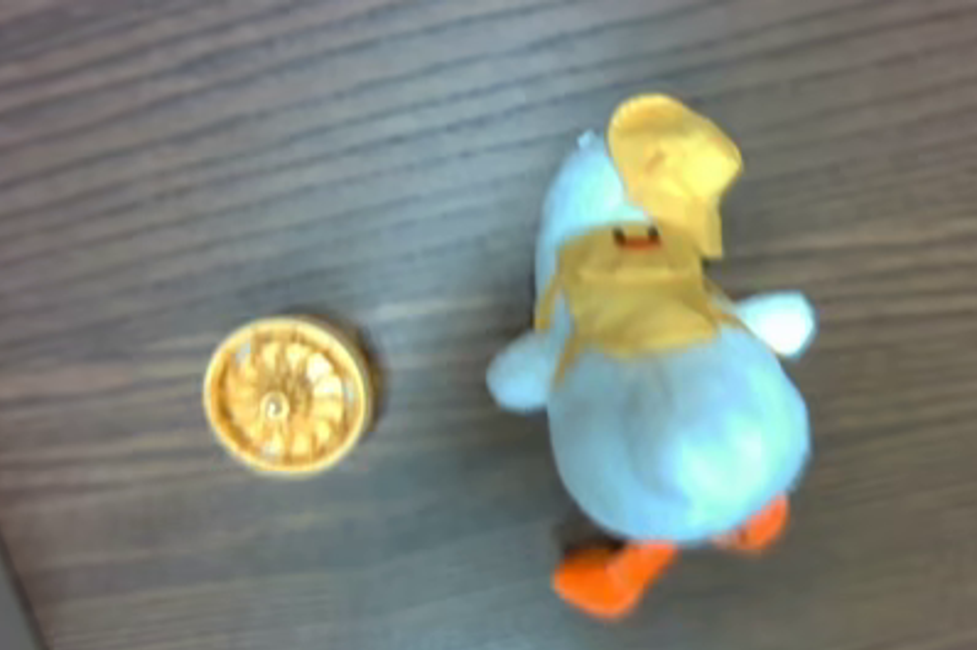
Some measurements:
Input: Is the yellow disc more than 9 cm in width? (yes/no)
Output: No.
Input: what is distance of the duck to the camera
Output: The duck sits about 21.4 cm away.
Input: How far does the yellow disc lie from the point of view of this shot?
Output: Around 25.0 cm.
